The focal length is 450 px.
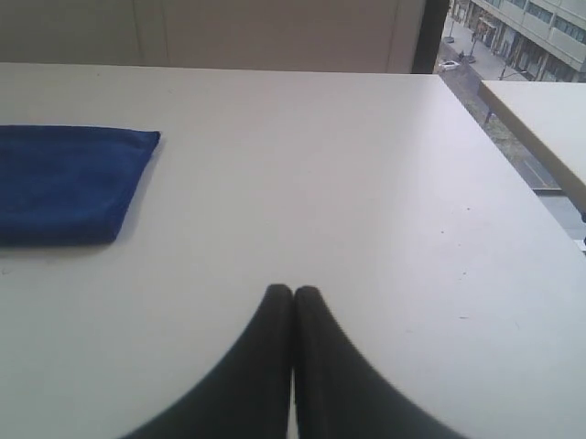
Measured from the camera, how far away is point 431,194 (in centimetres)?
44.3

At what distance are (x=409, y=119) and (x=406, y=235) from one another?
23.5 centimetres

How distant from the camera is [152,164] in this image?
47.1cm

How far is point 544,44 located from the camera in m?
2.39

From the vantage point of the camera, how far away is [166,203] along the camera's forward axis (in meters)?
0.42

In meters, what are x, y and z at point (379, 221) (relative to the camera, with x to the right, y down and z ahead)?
(0.079, 0.020, 0.405)

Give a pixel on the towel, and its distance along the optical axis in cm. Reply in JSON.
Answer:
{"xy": [63, 182], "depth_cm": 42.0}

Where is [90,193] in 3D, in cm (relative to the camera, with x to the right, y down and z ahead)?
(-18.1, -0.6, 40.8)

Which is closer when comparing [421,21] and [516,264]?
[516,264]

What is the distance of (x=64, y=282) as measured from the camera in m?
0.34

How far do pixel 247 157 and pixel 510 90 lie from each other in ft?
1.49

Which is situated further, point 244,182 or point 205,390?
point 244,182

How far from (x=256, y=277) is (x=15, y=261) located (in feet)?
0.61

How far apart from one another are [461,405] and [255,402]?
244 millimetres

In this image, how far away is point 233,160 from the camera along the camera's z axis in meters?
0.48

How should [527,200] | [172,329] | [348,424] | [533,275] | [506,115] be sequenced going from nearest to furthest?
[348,424] < [172,329] < [533,275] < [527,200] < [506,115]

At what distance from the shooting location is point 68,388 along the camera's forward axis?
0.882 feet

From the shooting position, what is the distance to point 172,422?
0.06 meters
